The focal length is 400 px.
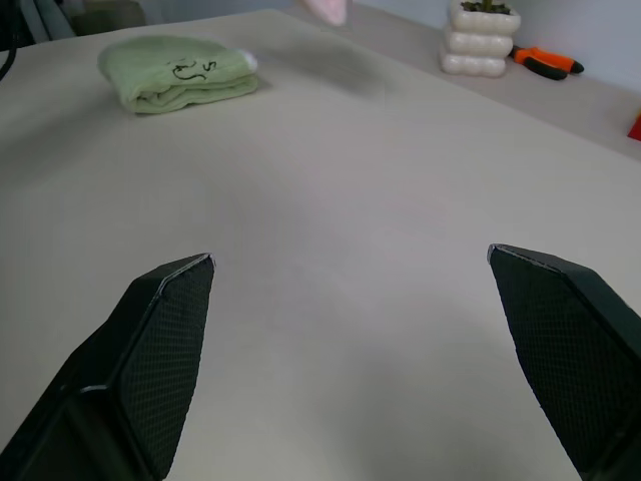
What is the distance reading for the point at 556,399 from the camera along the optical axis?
0.073 meters

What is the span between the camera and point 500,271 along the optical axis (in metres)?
0.098

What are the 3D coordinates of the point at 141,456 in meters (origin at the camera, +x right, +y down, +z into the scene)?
(-0.027, 0.034, 0.061)

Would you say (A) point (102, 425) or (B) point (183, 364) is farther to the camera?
(B) point (183, 364)

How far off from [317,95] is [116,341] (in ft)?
1.531

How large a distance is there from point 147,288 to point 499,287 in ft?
0.264

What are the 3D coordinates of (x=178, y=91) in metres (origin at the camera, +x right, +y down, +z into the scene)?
(-0.148, -0.161, 0.427)

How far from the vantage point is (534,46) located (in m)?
0.619

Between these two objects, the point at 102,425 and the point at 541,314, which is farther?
the point at 541,314

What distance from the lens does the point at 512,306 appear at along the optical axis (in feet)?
0.298

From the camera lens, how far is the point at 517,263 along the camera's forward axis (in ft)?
0.293

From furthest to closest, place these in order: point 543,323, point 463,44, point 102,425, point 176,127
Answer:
1. point 463,44
2. point 176,127
3. point 543,323
4. point 102,425

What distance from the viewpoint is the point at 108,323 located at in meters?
0.064

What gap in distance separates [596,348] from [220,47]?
0.494 meters

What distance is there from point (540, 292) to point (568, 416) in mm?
23

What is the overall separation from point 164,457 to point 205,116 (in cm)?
41.8

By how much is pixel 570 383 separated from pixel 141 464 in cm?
7.3

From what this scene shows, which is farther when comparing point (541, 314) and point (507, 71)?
point (507, 71)

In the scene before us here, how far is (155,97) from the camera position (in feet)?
1.378

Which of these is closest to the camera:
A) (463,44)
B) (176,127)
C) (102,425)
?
(102,425)

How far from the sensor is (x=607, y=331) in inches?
2.42

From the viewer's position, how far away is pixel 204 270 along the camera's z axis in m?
0.097

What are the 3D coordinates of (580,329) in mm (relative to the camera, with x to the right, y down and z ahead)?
(45, 15, 67)
